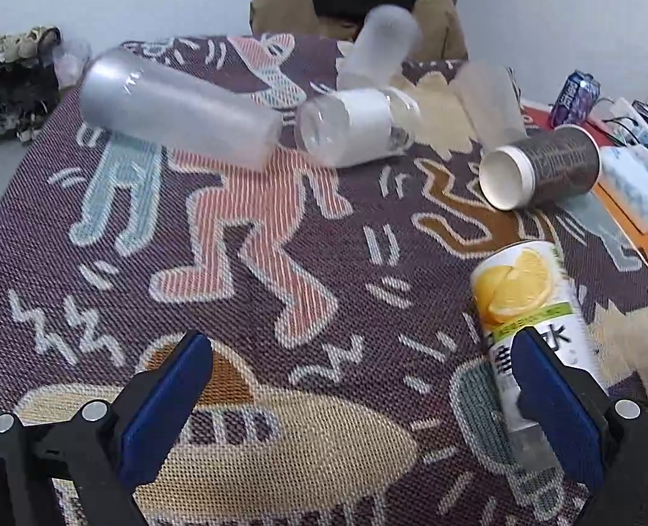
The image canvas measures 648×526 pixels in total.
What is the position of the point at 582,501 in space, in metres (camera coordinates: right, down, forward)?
(0.167, 0.170, 0.170)

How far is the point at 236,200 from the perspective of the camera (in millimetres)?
296

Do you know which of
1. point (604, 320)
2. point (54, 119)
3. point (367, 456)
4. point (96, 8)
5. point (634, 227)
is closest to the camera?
point (367, 456)

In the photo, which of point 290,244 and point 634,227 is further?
point 634,227

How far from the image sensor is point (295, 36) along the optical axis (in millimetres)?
467

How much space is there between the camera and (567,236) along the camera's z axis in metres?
0.342

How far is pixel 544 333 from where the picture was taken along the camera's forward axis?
175mm

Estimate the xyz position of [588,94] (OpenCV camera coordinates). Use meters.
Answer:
(0.433, -0.271, 0.459)

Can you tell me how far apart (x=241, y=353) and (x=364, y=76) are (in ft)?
1.122

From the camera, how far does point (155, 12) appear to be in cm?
129.6

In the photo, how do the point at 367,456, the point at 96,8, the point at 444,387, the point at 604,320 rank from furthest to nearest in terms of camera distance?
1. the point at 96,8
2. the point at 604,320
3. the point at 444,387
4. the point at 367,456

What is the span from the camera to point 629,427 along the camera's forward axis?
5.6cm

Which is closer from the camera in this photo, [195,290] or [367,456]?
[367,456]

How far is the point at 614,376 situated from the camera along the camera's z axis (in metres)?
0.234

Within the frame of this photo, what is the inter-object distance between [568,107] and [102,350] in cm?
69.5

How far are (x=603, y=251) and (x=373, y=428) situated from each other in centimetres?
33.1

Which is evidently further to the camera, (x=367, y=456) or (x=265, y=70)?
(x=265, y=70)

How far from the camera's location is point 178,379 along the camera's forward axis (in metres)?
0.095

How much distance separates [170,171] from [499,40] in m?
1.536

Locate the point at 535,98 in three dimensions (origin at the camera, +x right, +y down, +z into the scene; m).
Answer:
(0.780, -0.600, 1.134)

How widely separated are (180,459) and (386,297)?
0.170 meters

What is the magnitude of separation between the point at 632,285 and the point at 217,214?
1.389 ft

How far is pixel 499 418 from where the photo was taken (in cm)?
21.1
